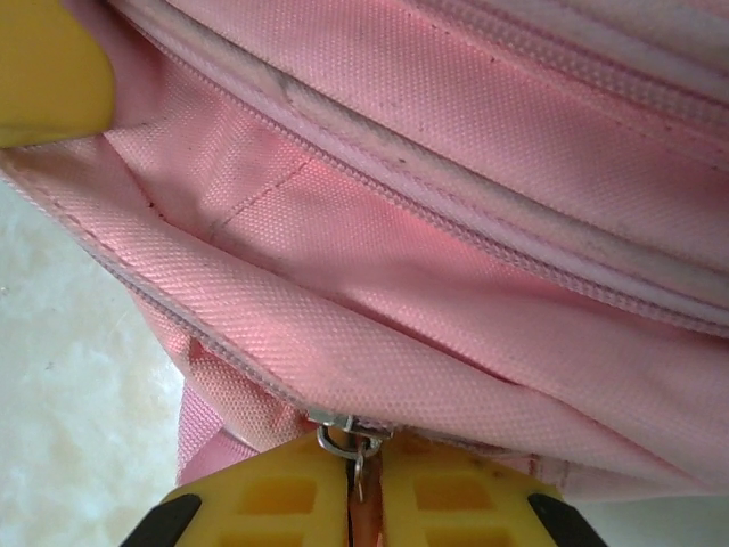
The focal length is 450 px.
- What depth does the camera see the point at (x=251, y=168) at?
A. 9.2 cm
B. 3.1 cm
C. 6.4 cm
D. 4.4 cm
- A
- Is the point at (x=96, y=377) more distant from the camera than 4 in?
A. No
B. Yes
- B
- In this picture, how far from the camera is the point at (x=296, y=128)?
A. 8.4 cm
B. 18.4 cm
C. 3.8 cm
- A
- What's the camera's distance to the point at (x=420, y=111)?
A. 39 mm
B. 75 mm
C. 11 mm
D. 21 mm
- B
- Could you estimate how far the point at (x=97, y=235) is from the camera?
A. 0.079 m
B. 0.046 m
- A
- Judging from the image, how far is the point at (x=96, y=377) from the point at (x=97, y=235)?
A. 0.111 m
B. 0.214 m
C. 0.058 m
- A
